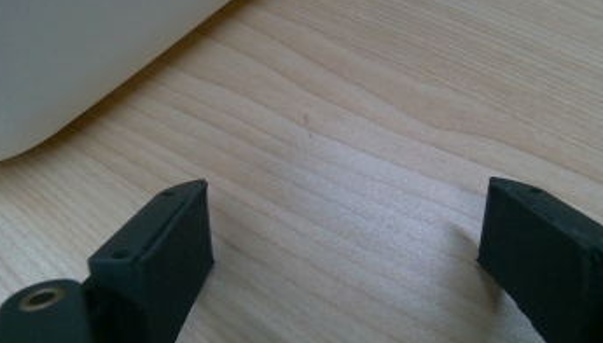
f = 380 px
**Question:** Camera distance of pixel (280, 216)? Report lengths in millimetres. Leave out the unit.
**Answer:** 112

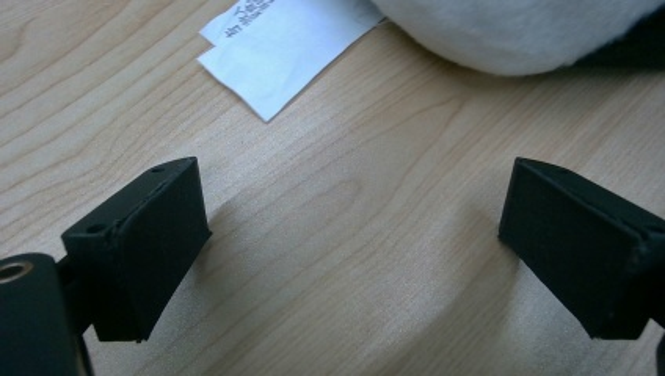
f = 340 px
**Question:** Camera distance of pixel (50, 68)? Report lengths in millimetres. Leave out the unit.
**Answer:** 121

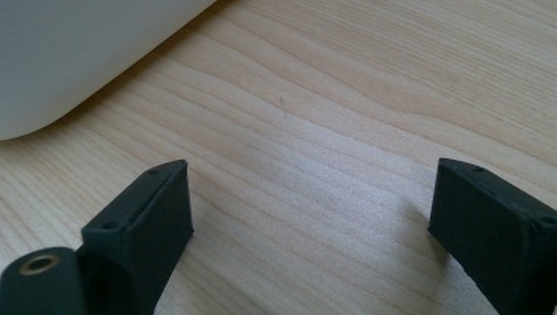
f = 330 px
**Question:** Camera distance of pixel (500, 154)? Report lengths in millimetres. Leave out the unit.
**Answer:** 118

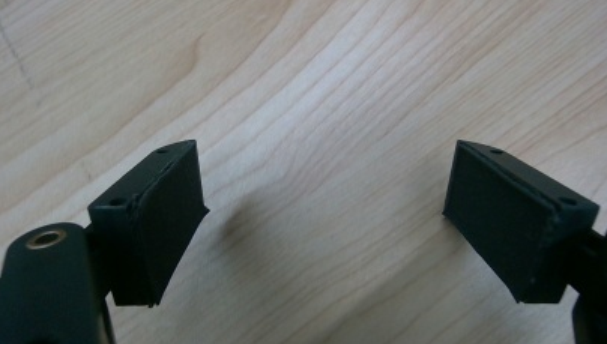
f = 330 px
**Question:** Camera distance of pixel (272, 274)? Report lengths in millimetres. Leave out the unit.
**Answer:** 103

